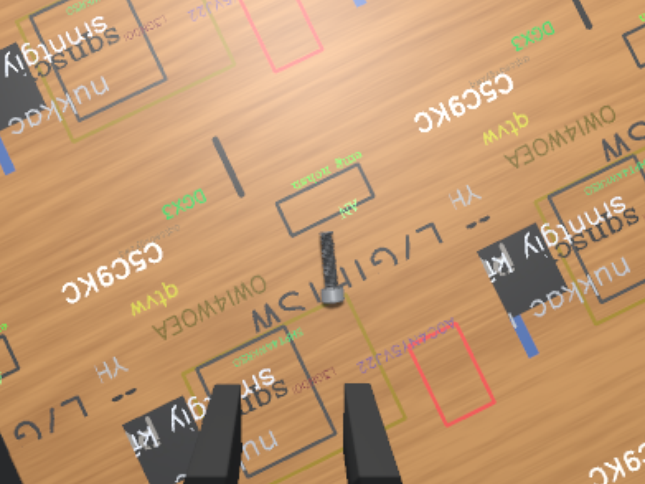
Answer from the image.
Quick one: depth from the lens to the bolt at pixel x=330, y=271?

43.6 cm.

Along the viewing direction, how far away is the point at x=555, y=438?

45.7 cm.

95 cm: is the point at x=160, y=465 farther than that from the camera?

Nope.

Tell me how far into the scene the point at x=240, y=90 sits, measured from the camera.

43.8 cm.

